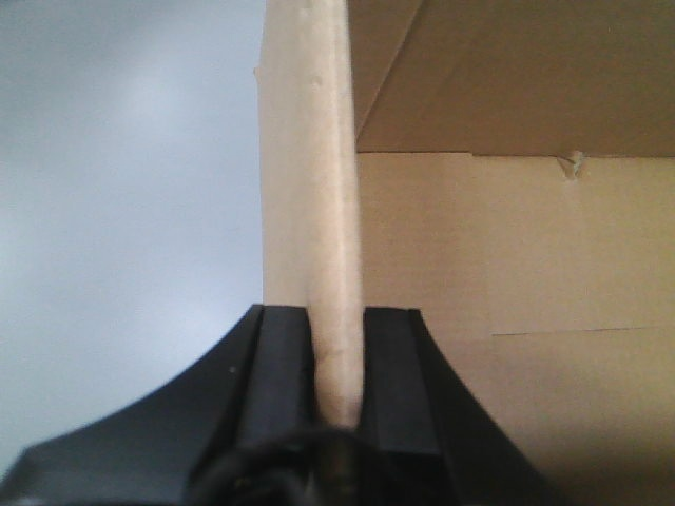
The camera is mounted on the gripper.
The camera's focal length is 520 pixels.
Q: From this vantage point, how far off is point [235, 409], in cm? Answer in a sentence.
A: The range from the camera to point [235, 409] is 7.7cm.
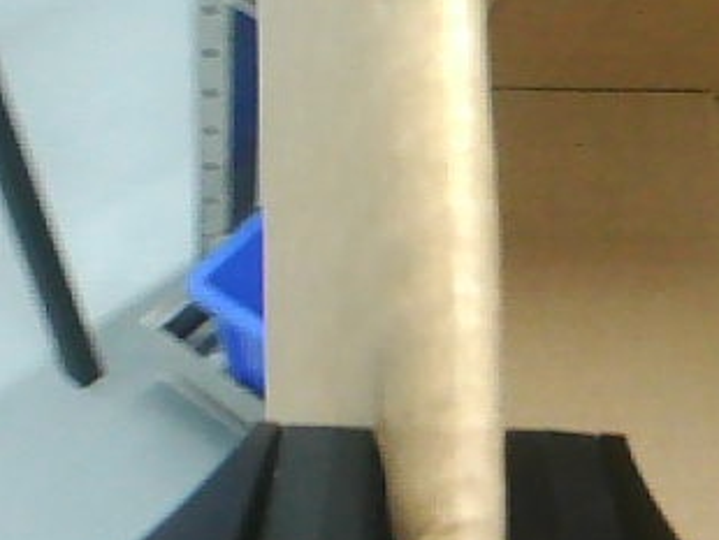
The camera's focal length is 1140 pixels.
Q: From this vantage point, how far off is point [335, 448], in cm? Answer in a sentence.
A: The range from the camera to point [335, 448] is 9.8cm.
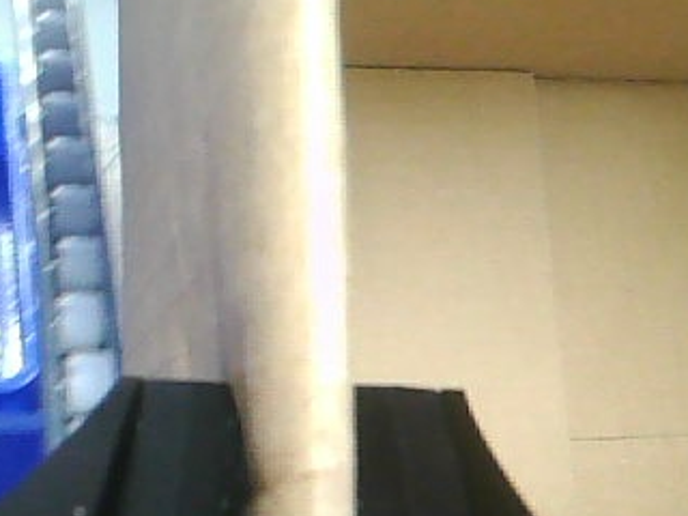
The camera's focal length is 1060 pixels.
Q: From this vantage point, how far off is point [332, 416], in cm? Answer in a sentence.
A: The range from the camera to point [332, 416] is 9.7cm.
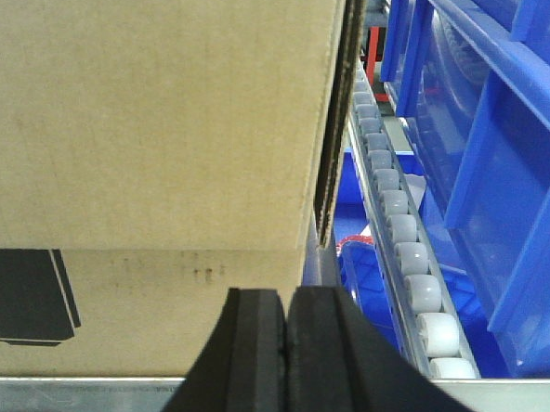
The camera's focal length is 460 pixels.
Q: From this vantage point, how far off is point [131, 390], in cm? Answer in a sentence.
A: The range from the camera to point [131, 390] is 27.2cm.
